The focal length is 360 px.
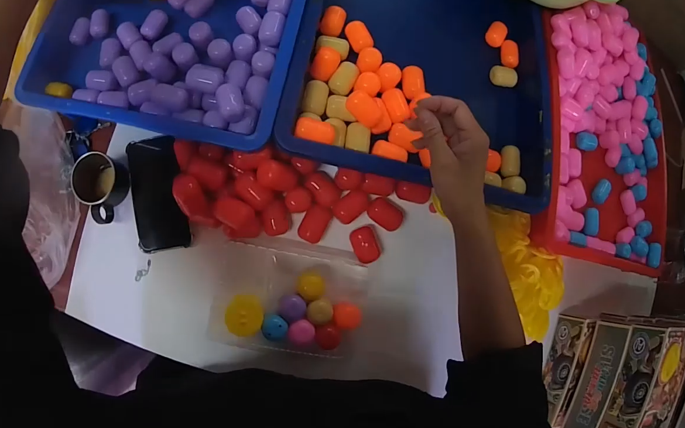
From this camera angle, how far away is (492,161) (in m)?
0.48

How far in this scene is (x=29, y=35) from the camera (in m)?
0.31

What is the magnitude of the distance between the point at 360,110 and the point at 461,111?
5.58 inches

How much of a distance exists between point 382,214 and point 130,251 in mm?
328

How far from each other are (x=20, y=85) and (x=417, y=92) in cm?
56.3

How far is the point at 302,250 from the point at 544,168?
34.4 centimetres

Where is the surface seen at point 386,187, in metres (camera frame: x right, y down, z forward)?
(0.057, -0.034, 0.457)

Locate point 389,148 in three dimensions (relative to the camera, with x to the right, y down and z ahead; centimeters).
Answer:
(6.1, -8.1, 44.9)

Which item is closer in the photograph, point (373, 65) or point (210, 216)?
point (210, 216)

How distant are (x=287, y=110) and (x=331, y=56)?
0.11 metres

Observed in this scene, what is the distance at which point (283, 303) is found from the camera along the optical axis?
1.308 feet

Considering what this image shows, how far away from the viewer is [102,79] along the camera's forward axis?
0.39 m

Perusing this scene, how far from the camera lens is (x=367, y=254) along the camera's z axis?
44.0cm

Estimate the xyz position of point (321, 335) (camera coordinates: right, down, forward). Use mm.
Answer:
(-20, 140, 402)

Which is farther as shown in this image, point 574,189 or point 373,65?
point 574,189

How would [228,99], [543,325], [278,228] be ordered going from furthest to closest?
[543,325] → [278,228] → [228,99]

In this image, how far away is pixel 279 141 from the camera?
0.38 meters

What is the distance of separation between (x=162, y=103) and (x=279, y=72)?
0.491 ft

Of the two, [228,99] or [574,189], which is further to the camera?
[574,189]

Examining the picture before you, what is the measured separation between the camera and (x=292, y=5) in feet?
1.32

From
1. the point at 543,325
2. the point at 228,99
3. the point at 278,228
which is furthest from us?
the point at 543,325

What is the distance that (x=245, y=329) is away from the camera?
0.37m

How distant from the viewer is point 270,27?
40.3 centimetres
